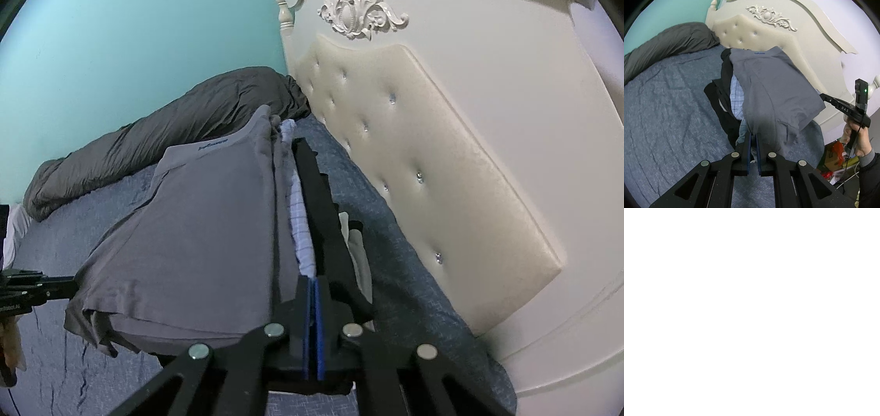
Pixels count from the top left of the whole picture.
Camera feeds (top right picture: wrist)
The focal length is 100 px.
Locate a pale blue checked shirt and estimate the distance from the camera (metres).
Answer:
(735,97), 0.164 metres

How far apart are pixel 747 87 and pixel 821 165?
4.745 feet

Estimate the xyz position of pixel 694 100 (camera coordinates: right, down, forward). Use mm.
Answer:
(-273, -35, 402)

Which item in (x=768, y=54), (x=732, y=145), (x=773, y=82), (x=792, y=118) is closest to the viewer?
(x=792, y=118)

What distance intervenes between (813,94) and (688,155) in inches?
17.92

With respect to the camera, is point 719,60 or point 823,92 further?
point 719,60

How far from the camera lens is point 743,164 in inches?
2.51

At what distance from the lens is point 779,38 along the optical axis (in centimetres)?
41.5

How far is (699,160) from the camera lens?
0.930 feet

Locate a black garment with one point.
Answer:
[726, 89]

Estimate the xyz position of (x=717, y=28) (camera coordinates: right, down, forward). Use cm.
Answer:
(-30.7, -70.2, 60.7)

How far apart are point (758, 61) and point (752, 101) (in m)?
0.129

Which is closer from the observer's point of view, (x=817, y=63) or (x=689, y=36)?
(x=817, y=63)

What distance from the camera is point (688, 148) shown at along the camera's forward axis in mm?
291

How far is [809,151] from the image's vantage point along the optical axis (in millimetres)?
430

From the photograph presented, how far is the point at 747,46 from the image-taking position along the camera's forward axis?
0.560 metres

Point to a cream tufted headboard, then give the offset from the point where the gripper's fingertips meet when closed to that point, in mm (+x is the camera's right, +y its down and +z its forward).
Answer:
(768,38), offset (88, -431, 318)

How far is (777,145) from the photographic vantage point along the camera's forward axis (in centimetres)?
13.0

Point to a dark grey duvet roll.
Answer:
(665, 46)

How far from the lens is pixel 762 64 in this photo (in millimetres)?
224

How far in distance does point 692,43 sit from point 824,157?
1912 millimetres

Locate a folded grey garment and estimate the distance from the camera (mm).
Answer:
(772, 83), 192 mm
